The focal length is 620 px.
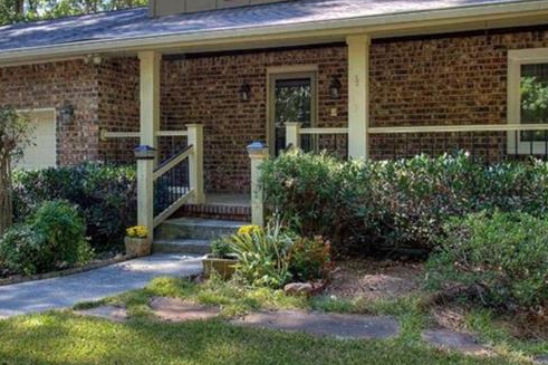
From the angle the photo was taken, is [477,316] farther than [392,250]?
No

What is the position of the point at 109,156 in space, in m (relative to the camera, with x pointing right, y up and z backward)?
(-2.55, 0.40, -9.50)

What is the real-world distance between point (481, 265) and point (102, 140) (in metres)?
6.23

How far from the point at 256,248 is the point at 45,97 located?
5.40 meters

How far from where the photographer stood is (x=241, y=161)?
425 inches

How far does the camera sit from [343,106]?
399 inches

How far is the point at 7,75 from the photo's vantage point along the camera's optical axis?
10.2 meters

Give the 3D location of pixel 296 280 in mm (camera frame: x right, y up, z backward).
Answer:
(209, -940, -6012)

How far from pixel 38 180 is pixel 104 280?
122 inches

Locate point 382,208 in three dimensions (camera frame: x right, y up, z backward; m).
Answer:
(1.20, -0.28, -6.98)

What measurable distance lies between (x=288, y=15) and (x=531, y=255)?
4976 millimetres

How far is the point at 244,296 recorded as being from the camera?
561 centimetres

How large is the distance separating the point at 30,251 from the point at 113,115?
11.4 ft

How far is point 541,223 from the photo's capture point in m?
4.89

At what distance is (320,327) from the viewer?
4.72m

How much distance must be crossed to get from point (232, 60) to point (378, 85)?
8.68ft

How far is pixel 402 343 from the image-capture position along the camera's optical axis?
14.1 ft

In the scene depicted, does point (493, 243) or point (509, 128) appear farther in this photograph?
point (509, 128)

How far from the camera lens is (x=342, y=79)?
10142mm

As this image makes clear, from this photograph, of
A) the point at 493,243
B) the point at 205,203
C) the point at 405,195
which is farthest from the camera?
the point at 205,203

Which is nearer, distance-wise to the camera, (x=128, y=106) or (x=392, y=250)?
(x=392, y=250)

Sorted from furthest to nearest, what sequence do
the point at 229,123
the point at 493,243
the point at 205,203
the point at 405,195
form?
the point at 229,123 → the point at 205,203 → the point at 405,195 → the point at 493,243

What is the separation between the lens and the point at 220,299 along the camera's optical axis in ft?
18.0
